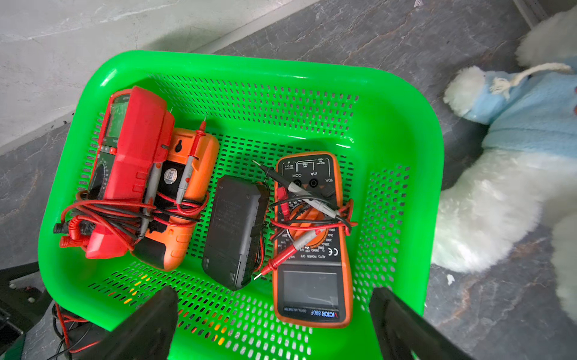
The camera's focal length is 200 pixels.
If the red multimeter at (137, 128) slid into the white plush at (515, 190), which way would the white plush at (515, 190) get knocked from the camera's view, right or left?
right
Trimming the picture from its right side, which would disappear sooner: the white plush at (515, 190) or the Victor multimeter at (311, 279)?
the white plush
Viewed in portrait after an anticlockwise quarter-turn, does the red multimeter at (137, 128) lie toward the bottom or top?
bottom
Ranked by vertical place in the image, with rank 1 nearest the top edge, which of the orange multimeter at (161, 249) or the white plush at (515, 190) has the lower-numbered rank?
the white plush
